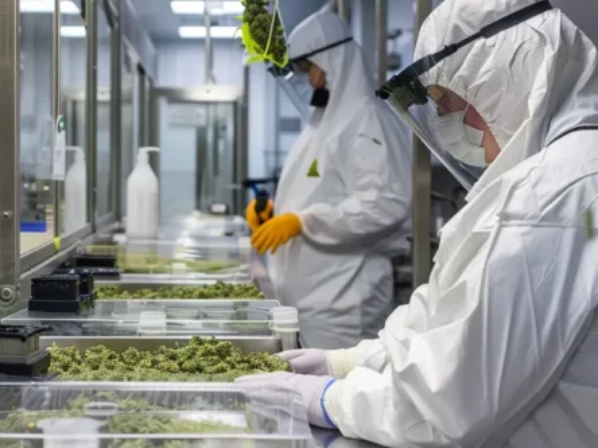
Estimate how far from the lens the pile of green cannabis buds seen at (162, 362) is. Give it in feet. Just the number. -> 6.7
Guess how far the white bottle seen at (142, 198) is from the lens. Give it in feet. Just the number. -> 13.2
Seen from the camera, which is farther off, the clear plastic tray seen at (101, 402) or the stainless steel tray seen at (158, 343)? -> stainless steel tray
I'd like the distance from the camera to the white sleeve seen at (474, 346). Give it in feet. Just the number. -> 5.8
Report the point-to-point distance between the white bottle seen at (142, 198) and the pile of green cannabis buds seen at (162, 362). Give it in feet. Just the number. -> 6.5
the camera and the point at (559, 324) less than 10 feet apart? (Y/N) -> Y
Tell me how far into the scene the point at (587, 241) sits, measured from the camera. Give it in feet. Just the number. -> 5.9
Now find how far the clear plastic tray seen at (101, 402) is from the white sleeve seen at (474, 346). Give it in feet. Just the number. -> 1.5
